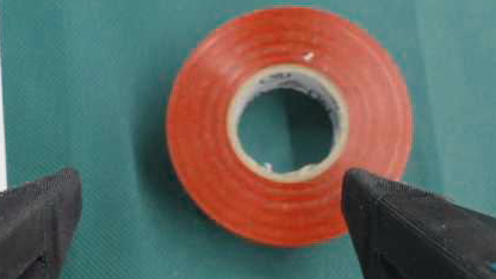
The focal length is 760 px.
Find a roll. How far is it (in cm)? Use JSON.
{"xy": [304, 49], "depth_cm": 23.2}
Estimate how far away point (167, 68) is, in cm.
25.2
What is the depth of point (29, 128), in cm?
25.1
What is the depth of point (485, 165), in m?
0.240
